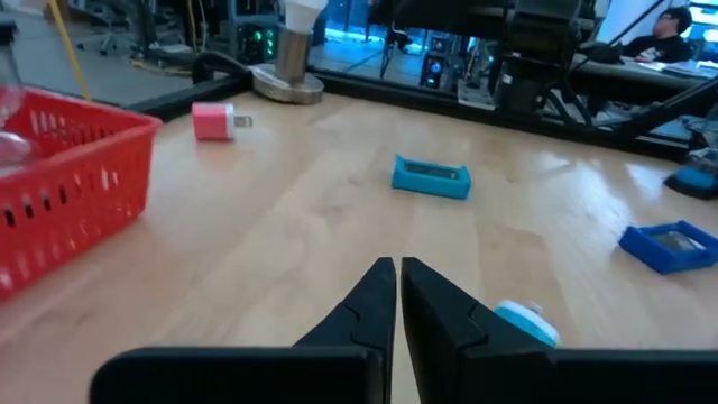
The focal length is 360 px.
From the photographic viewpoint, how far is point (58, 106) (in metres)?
0.21

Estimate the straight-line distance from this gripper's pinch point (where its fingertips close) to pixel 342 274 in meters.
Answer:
0.09

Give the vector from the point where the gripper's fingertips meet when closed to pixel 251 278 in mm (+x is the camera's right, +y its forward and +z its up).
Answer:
(-65, 72, -18)

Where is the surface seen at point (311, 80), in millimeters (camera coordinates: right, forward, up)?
(-68, 490, 169)

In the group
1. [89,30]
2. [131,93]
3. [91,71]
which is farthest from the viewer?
[89,30]

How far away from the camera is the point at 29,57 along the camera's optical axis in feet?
10.71

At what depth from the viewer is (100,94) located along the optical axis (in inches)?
106.09

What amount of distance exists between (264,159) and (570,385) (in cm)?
29.5

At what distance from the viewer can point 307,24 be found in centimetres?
43.3

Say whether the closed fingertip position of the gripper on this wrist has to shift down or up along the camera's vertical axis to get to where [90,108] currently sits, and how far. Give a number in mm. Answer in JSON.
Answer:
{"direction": "up", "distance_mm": 74}

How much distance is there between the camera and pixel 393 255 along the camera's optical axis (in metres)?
0.21

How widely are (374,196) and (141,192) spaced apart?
151 millimetres

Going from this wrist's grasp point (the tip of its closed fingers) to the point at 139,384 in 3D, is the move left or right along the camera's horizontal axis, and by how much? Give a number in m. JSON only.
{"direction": "left", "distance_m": 0.032}

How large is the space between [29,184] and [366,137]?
28.9cm

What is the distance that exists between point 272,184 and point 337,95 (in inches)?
11.33

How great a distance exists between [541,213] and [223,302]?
0.24 meters

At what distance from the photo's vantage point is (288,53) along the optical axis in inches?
17.63

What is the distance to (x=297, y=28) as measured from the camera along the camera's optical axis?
433 mm

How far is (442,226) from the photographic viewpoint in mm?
252

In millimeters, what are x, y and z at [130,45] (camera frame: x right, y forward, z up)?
(-2285, 3553, 1583)

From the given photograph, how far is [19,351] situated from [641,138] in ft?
1.99

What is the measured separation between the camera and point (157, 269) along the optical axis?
7.02 inches

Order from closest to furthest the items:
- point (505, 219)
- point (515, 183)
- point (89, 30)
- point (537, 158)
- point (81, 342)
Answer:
1. point (81, 342)
2. point (505, 219)
3. point (515, 183)
4. point (537, 158)
5. point (89, 30)

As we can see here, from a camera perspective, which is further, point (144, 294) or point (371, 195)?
point (371, 195)

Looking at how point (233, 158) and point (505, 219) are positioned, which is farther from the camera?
point (233, 158)

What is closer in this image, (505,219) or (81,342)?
(81,342)

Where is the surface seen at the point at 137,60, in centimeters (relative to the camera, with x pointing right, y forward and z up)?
(-214.0, 342.9, 138.8)
